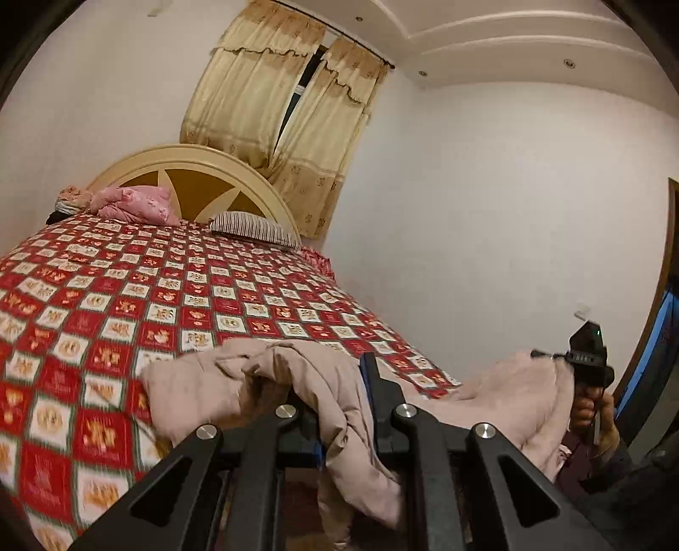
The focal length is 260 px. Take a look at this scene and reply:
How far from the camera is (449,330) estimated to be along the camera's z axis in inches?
65.98

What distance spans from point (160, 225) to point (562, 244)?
2260mm

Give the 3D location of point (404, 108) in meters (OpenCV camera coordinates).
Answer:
(0.621, -1.840, 2.095)

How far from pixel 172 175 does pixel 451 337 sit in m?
2.235

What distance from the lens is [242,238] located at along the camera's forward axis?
1.571 meters

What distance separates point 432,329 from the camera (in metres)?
1.797

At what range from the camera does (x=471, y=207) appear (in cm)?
159.3

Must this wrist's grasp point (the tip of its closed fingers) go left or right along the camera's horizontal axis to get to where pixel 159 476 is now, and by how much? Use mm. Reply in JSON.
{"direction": "left", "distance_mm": 46}

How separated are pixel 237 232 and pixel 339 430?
5.369 feet

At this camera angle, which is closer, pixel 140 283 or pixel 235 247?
pixel 140 283

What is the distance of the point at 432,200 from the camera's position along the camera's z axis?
1.878 metres

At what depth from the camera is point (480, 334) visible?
1.479m

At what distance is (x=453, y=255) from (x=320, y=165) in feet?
4.163

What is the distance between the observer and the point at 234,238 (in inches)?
60.91

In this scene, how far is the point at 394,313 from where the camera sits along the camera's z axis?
2.116 m

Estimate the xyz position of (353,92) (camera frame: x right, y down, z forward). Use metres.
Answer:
(0.097, -1.726, 1.781)

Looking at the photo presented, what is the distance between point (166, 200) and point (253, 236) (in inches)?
25.53

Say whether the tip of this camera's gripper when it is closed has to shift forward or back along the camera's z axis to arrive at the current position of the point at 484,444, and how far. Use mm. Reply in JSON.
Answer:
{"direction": "back", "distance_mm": 74}

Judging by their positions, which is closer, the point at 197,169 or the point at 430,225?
the point at 197,169

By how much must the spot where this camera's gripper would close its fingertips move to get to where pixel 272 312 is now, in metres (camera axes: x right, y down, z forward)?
(-0.214, 0.028, 0.655)

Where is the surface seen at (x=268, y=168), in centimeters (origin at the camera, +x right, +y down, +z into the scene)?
(-55.9, -94.3, 177.6)

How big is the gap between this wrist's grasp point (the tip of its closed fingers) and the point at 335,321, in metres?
0.796

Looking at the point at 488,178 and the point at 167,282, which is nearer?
the point at 167,282

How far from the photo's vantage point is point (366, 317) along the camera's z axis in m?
1.088

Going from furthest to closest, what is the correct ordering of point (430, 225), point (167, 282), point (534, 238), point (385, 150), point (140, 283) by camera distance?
point (385, 150)
point (430, 225)
point (534, 238)
point (167, 282)
point (140, 283)

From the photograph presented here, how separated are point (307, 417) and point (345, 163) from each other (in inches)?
89.69

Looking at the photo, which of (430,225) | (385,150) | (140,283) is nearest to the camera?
(140,283)
